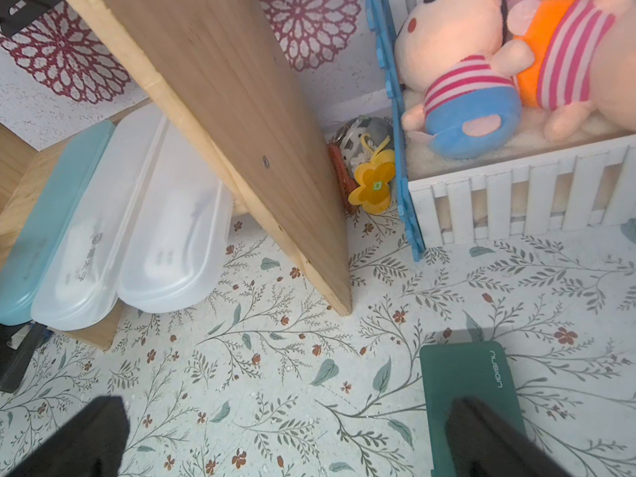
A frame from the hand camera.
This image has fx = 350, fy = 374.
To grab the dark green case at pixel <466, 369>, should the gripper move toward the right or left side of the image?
Right.
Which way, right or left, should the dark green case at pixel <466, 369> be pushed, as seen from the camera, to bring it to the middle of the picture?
Left.
